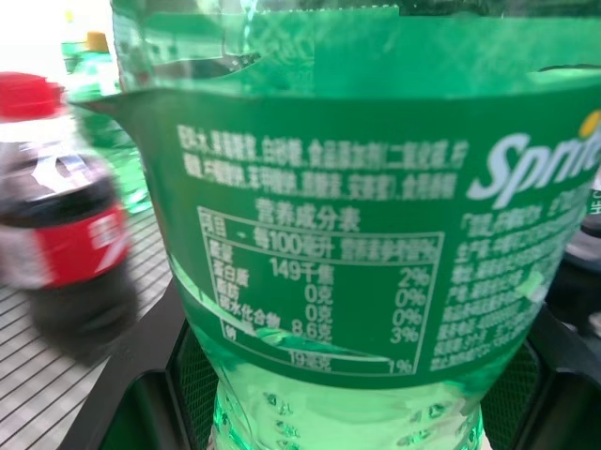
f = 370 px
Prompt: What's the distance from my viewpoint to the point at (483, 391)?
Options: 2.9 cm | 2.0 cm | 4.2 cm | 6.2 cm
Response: 6.2 cm

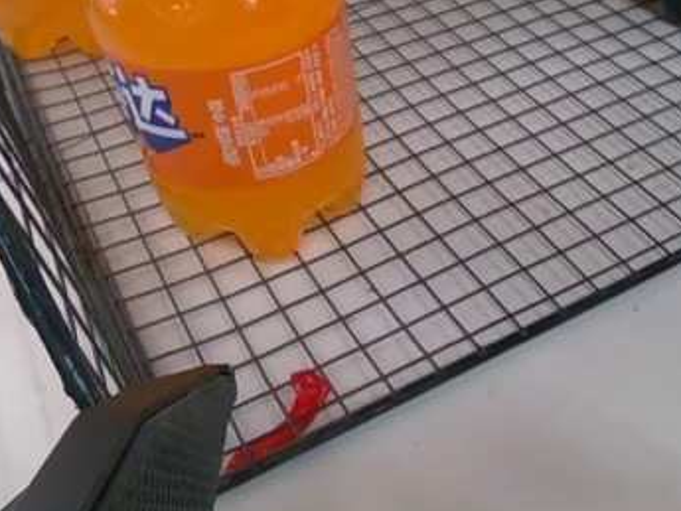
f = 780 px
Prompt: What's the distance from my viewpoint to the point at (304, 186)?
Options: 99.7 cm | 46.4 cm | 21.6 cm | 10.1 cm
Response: 21.6 cm

